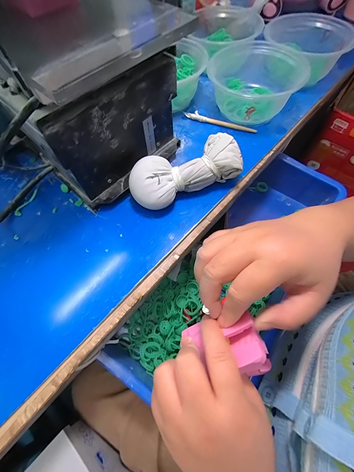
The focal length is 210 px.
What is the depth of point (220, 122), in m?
0.33
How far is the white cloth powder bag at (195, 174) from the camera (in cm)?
26.4
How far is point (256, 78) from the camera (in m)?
0.30
